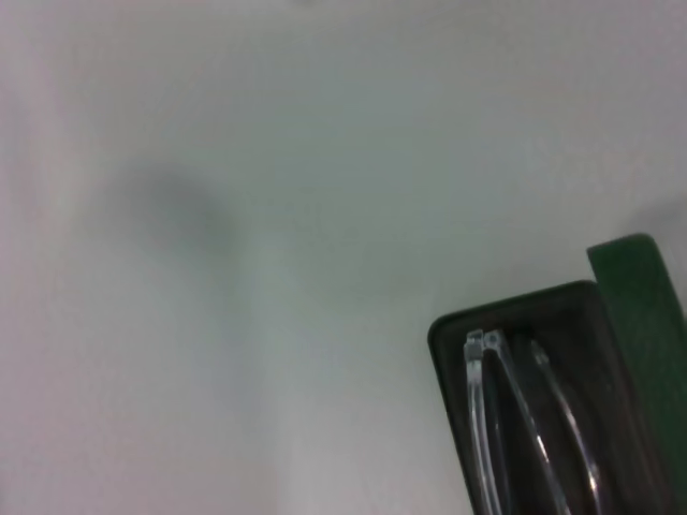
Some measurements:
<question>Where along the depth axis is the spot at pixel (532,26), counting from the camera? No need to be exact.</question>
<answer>around 0.26 m</answer>
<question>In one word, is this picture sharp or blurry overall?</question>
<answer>Blurry</answer>
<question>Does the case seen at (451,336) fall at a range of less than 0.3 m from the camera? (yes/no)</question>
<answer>yes</answer>
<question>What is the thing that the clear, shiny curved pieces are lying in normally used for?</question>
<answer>It is normally used for holding and storing small items.</answer>
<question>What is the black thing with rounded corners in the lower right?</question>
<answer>an open case or tray</answer>
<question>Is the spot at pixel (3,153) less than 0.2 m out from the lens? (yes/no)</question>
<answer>no</answer>
